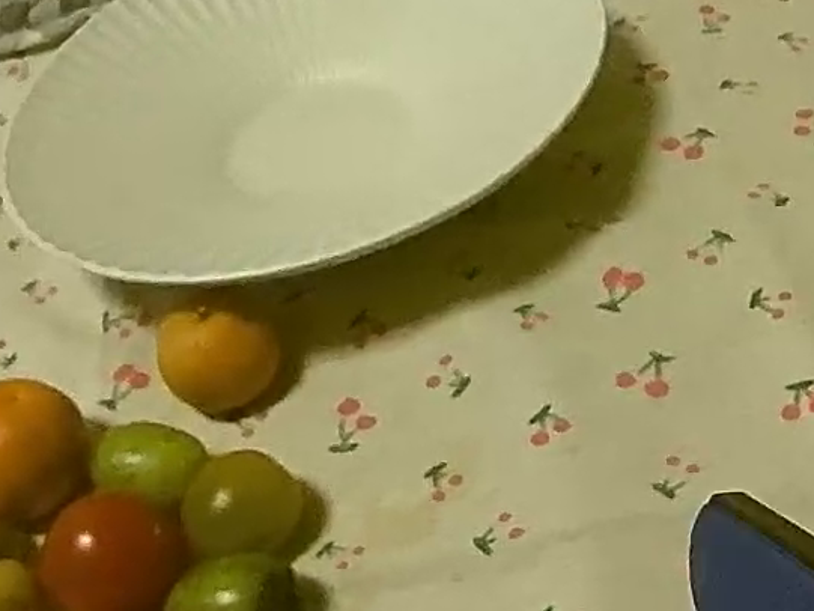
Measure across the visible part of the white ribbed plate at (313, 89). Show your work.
Real span ≈ 20.9 cm
Edges: (4, 182), (602, 8)
Span in the image = sqrt((602 - 4)^2 + (182 - 8)^2) = 623 px
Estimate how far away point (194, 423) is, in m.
0.325
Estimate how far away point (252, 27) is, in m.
0.441
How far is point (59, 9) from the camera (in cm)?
50.0
